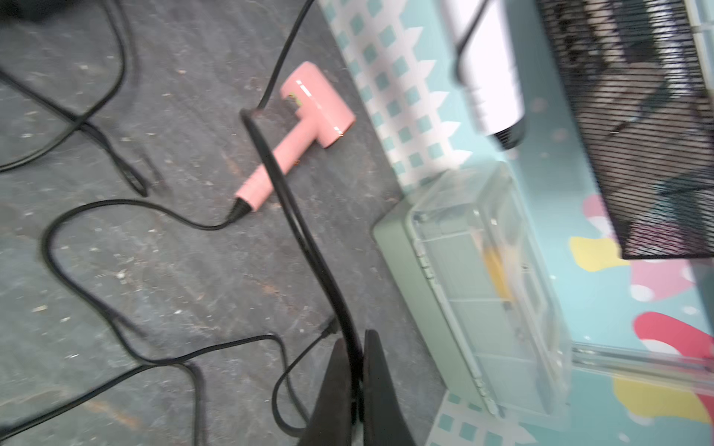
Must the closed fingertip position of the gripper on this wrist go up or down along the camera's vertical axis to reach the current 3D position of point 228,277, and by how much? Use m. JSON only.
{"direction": "down", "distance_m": 0.021}

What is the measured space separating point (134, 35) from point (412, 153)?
49.8 centimetres

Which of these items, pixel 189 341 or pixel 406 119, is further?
pixel 406 119

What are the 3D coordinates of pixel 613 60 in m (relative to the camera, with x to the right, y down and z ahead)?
(0.247, -0.137, 0.235)

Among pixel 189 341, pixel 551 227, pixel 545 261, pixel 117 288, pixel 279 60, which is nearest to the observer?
pixel 117 288

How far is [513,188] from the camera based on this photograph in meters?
0.436

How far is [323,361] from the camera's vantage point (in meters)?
0.379

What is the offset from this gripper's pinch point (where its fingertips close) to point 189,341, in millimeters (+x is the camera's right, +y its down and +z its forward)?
(-181, 80, 183)

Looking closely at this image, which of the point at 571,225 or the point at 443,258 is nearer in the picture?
the point at 443,258

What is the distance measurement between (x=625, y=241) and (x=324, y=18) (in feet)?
1.986

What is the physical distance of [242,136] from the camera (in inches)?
14.28

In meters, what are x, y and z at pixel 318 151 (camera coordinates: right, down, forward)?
(-0.058, -0.108, 0.449)

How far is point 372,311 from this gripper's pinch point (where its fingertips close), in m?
0.385

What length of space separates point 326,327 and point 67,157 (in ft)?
1.163

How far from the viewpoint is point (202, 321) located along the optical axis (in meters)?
0.289

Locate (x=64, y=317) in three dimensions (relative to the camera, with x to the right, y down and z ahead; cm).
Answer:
(-25.7, 8.5, 22.3)

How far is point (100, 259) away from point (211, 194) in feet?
0.395

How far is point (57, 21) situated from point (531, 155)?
661 mm

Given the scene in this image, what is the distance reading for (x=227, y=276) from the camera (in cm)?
31.6

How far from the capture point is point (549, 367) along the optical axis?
1.310ft

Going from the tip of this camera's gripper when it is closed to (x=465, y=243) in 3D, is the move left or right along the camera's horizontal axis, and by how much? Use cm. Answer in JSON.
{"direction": "right", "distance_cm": 16.8}

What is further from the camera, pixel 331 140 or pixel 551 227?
pixel 551 227

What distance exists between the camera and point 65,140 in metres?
0.243

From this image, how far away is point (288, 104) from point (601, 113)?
0.408 m

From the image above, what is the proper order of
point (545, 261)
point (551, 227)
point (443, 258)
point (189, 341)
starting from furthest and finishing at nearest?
point (545, 261) > point (551, 227) > point (443, 258) > point (189, 341)

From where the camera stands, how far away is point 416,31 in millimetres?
475

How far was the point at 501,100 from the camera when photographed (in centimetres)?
19.1
